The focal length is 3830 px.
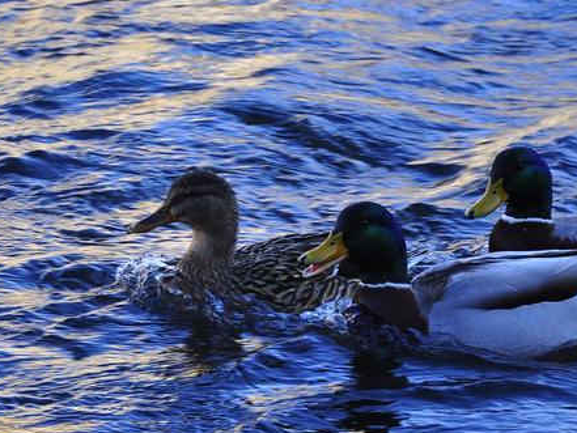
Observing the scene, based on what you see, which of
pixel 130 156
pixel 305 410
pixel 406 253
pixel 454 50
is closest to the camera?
pixel 305 410

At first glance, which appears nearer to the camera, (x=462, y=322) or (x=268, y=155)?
(x=462, y=322)

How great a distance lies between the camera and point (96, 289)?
16964mm

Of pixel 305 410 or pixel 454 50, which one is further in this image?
pixel 454 50

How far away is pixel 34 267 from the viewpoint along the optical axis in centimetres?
1718

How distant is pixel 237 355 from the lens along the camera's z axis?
16.0 metres

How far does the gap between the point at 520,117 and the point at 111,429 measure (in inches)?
330

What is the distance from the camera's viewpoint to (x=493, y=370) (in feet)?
51.3

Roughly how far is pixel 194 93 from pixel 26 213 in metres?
3.70

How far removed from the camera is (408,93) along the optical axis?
22.5 meters

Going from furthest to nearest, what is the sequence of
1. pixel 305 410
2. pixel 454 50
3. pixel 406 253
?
pixel 454 50 → pixel 406 253 → pixel 305 410

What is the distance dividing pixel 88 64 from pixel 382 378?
25.1 feet

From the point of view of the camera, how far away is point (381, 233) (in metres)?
16.8

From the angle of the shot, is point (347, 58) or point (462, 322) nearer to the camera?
point (462, 322)

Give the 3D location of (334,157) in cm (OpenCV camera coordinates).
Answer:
(25, -32, 2063)

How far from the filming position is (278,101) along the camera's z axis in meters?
21.9

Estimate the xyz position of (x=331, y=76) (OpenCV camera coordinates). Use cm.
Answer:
(26, -83, 2282)

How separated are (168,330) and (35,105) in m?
5.17

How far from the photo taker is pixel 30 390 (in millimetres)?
14402

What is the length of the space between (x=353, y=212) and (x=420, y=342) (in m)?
0.86

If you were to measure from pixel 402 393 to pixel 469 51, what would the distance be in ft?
29.3

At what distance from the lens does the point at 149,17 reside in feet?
80.8

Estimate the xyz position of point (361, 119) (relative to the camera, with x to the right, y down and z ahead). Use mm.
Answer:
(412, -545, 21574)
